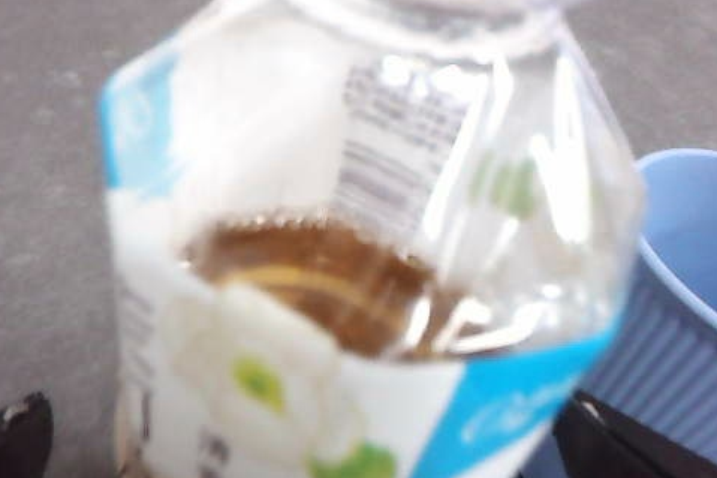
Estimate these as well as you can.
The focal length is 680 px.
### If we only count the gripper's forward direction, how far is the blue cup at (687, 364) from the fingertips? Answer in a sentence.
In the gripper's forward direction, the gap from the tips to the blue cup at (687, 364) measures 32 millimeters.

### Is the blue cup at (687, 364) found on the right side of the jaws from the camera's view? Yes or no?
Yes.

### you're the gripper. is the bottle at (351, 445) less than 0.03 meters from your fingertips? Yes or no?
No.

